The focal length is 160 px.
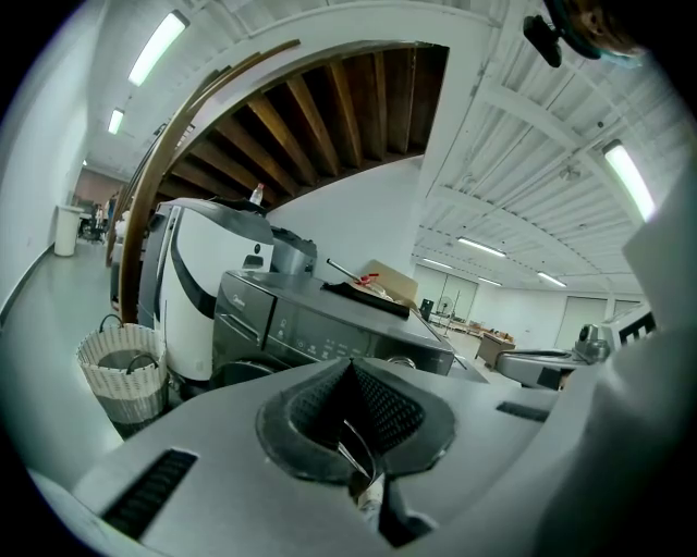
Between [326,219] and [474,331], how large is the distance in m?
5.676

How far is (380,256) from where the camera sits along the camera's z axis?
1734 millimetres

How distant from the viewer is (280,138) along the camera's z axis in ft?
3.294

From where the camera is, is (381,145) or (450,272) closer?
(381,145)

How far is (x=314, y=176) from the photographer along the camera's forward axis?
1.663 metres

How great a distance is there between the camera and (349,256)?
5.807ft

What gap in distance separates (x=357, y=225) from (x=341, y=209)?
0.867 feet

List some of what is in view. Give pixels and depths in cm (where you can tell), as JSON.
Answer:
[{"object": "dark round door", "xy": [245, 370], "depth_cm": 32.9}, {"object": "control panel", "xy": [309, 333], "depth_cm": 31.2}, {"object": "wooden staircase", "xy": [326, 110]}]

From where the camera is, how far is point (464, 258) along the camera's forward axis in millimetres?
4409

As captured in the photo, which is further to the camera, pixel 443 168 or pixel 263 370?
pixel 443 168

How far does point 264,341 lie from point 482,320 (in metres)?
6.330

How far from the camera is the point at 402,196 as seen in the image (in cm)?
165.9

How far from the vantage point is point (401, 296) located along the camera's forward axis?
1.515 meters

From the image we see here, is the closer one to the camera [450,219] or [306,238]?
[306,238]

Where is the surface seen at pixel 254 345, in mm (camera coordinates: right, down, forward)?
(-220, 157, 335)

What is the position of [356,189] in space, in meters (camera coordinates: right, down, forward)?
(0.082, -0.983, 1.706)

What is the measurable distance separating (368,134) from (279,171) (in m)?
0.934

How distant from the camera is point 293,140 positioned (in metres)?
1.127
